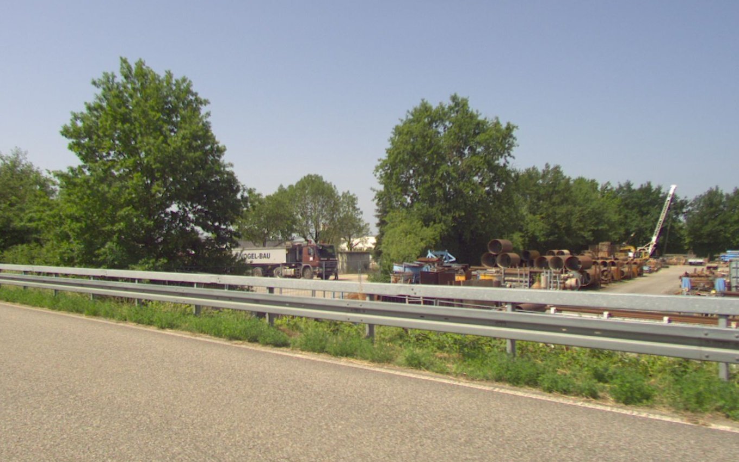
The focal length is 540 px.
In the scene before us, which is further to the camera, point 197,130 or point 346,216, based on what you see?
point 346,216

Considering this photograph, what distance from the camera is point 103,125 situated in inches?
725

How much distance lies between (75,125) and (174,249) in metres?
5.36

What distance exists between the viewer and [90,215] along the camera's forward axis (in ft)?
52.8

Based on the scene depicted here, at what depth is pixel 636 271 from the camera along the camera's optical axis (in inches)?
2459

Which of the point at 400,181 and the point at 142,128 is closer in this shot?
the point at 142,128

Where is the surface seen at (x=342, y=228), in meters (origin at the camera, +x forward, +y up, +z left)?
(71.62, 0.35, 3.63)

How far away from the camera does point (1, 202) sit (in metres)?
25.0

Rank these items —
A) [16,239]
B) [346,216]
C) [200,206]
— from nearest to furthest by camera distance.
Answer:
1. [200,206]
2. [16,239]
3. [346,216]

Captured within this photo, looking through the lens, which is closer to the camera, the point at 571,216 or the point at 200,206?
the point at 200,206

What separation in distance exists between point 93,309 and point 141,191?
6.68 metres

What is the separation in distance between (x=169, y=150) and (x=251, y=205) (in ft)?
13.0

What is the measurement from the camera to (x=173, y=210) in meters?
19.5

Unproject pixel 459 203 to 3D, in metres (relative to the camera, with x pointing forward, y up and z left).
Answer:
(46.10, 2.20, -7.34)

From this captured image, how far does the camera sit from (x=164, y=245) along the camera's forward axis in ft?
60.5

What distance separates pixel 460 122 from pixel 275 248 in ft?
63.6

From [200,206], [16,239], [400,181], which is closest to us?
[200,206]

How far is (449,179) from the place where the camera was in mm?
46524

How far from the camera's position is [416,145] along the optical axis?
45084 mm

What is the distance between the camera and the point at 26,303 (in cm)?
1207

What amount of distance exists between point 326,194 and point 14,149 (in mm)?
38510

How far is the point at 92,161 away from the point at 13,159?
45.4 feet

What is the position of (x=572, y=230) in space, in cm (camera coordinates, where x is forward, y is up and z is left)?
(6744, 8, -2369)
